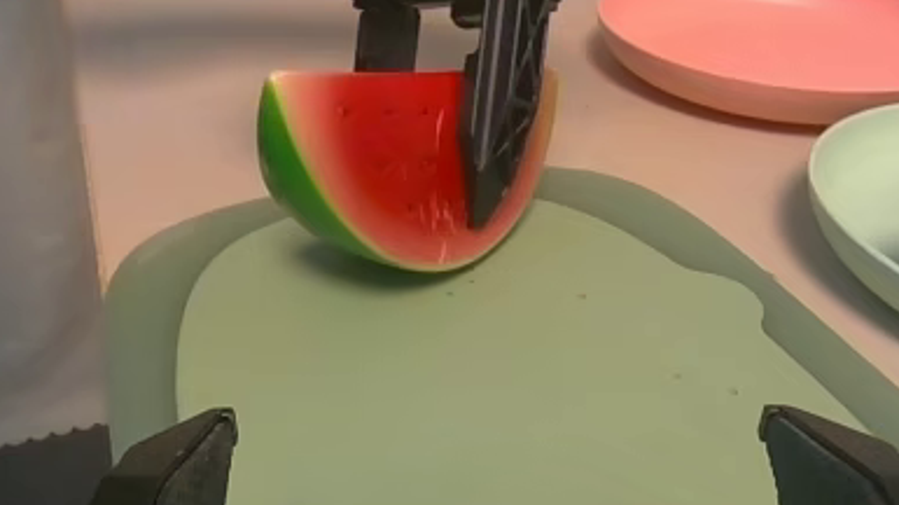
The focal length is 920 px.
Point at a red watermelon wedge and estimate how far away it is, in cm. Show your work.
Location: (360, 157)
Endpoints: (408, 73), (408, 270)
Size in pixels = 270 - 73 = 197 px
True size: about 5.9 cm
Distance from the camera = focal length * true size / size in pixels = 920 * 5.9 / 197 = 27.6 cm
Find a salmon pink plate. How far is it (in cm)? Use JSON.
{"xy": [771, 45], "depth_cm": 45.5}
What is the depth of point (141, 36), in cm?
46.6
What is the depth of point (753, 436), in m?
0.250
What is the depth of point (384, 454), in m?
0.243
